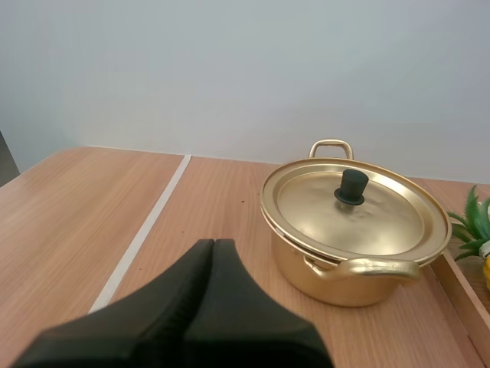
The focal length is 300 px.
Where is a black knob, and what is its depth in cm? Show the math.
Pixel: (352, 185)
Endpoints: (346, 203), (360, 171)
Apparent span = √((360 − 346)² + (203 − 171)²) = 35 px
True span ≈ 3.2 cm
Depth = focal length × true span ÷ apparent span = 300 × 3.2 ÷ 35 = 27.4 cm
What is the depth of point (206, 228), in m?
0.35
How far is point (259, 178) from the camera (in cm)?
45.6
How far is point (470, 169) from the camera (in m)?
0.47
